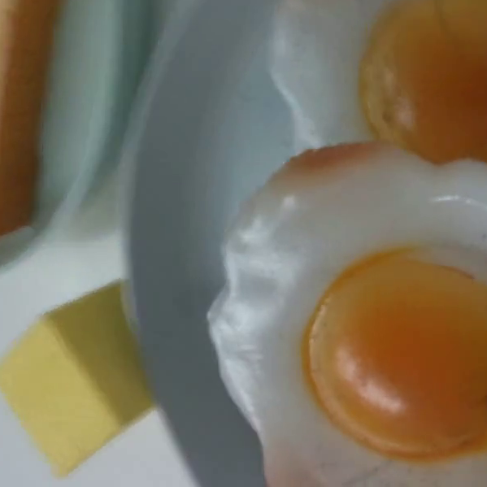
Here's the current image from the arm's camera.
Exceeds 8cm in width: the yellow cube at pixel 67,376?
a) No
b) Yes
Answer: a
Which one is deeper in the image, the yellow cube at pixel 67,376 or the fried egg at pixel 450,54?
a) the fried egg
b) the yellow cube
Answer: b
